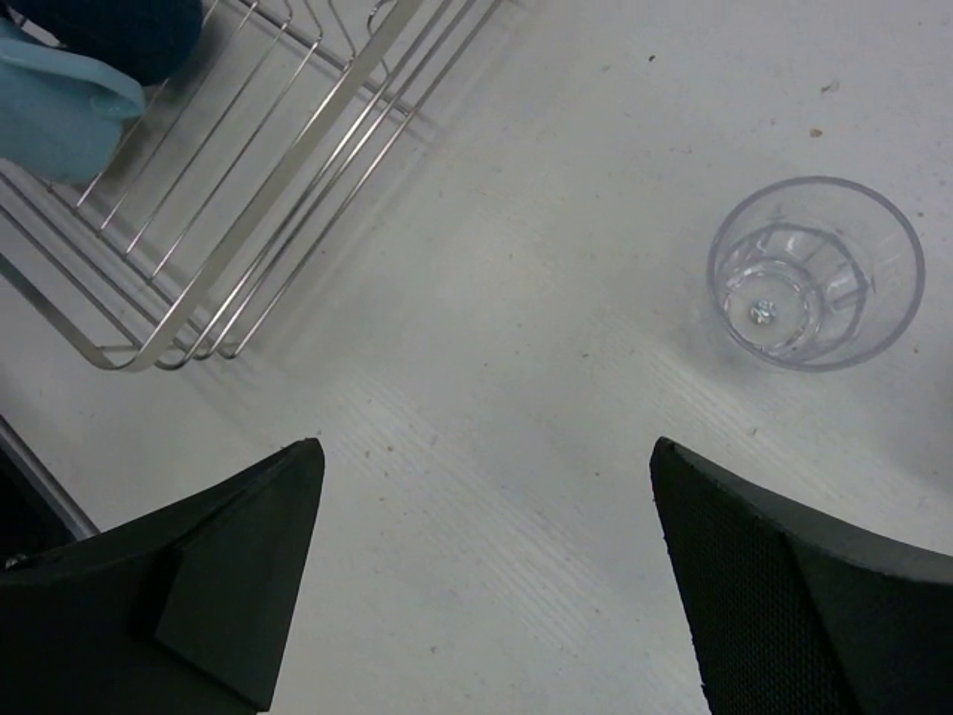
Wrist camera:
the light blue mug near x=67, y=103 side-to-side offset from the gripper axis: left by 27 centimeters
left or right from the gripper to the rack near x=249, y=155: left
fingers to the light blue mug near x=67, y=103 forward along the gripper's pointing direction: 28 centimeters
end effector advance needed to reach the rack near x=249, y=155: 30 centimeters
